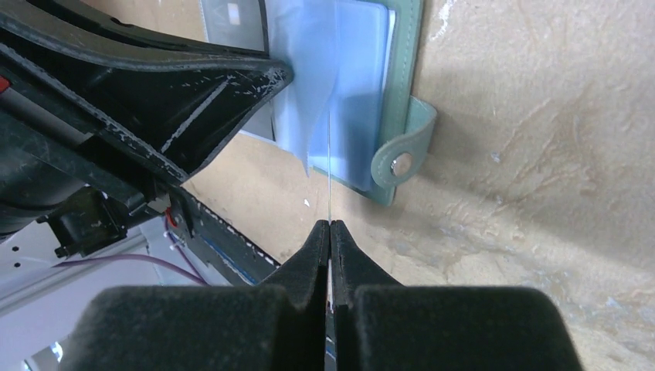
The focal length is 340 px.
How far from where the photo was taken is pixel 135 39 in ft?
0.485

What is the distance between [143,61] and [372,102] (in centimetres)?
9.9

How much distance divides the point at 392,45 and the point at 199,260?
0.486 meters

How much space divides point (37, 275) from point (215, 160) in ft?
2.072

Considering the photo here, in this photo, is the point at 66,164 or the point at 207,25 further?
the point at 207,25

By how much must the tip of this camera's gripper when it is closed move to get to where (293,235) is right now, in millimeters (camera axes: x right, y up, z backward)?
(-33, -22, -136)

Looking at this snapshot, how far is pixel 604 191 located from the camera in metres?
0.113

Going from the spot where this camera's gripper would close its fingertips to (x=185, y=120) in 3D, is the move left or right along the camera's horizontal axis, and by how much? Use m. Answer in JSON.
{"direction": "left", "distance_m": 0.072}

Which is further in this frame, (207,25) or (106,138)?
(207,25)

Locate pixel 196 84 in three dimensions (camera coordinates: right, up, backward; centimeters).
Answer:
(-6.5, 5.1, -15.9)

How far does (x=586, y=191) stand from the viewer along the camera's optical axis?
0.384 ft

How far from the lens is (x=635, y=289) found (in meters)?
0.119

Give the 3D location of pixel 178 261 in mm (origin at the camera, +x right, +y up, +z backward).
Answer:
(-303, -137, -648)

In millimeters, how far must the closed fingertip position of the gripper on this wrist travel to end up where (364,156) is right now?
45

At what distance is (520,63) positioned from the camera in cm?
11.5

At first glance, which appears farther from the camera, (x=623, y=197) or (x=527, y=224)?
(x=527, y=224)

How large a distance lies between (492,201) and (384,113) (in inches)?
2.44

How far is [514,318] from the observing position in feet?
0.105

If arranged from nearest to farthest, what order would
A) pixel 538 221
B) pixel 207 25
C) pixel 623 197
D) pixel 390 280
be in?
1. pixel 390 280
2. pixel 623 197
3. pixel 538 221
4. pixel 207 25

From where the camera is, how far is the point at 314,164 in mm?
213

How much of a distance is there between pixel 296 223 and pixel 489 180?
167mm

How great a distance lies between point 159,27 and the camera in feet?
0.974

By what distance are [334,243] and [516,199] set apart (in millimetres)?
79

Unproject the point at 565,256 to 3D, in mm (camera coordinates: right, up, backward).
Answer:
(92, -26, -132)

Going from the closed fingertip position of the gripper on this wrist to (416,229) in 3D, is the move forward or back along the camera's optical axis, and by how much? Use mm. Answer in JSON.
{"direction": "forward", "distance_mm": 33}

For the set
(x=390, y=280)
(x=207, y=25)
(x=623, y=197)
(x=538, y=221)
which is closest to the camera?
(x=390, y=280)

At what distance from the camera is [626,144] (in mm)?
104
